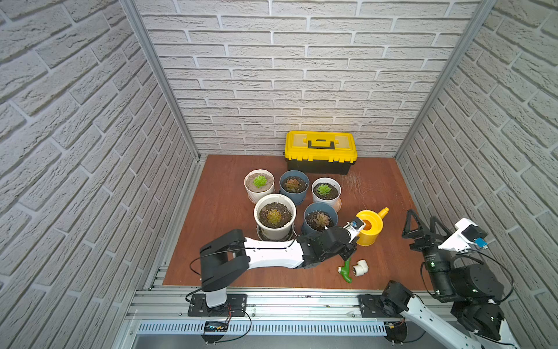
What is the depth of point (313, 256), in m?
0.591
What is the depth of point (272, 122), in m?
1.085
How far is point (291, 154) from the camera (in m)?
1.026
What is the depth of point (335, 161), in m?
1.025
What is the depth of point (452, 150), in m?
0.853
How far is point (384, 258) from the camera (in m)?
0.875
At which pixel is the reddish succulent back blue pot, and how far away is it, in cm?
(292, 184), 96.4 cm
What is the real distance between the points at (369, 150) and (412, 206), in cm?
39.5
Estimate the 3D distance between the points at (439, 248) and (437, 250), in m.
0.007
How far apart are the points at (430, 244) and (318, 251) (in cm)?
27.9
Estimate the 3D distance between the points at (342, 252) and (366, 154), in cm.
75.2
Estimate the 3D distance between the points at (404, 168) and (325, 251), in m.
0.878
